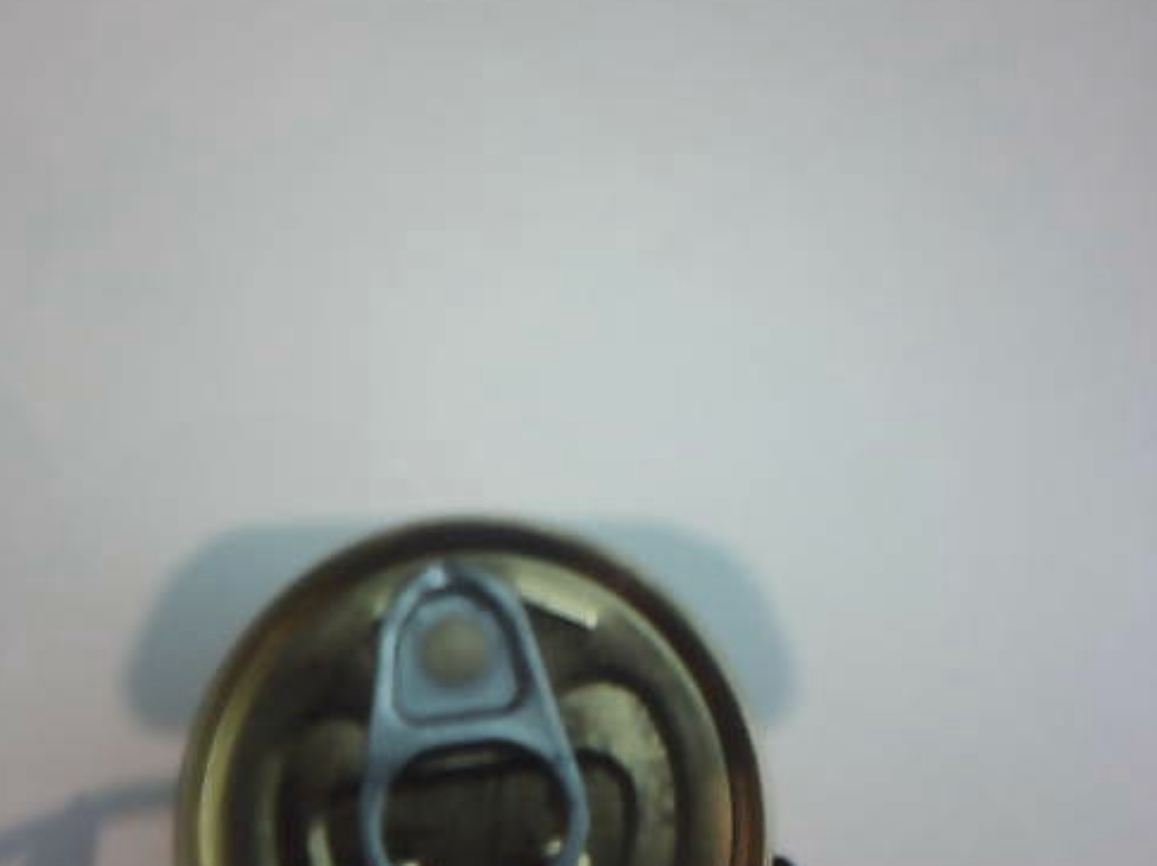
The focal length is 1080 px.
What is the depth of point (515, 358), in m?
0.155
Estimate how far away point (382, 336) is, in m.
0.158
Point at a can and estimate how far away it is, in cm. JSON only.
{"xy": [470, 805], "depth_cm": 10.1}
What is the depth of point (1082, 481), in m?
0.142
